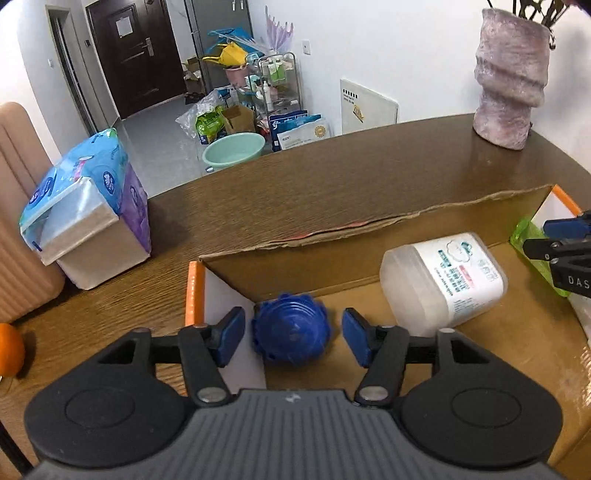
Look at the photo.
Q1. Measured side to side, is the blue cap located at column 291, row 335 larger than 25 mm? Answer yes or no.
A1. Yes.

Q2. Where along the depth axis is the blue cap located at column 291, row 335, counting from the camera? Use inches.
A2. 6.9 in.

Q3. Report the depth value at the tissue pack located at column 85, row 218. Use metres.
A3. 0.186 m.

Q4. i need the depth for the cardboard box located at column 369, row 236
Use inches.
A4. 7.1 in.

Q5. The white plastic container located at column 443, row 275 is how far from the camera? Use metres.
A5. 0.161 m.

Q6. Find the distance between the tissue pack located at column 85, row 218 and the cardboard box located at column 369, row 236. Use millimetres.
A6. 231 mm.

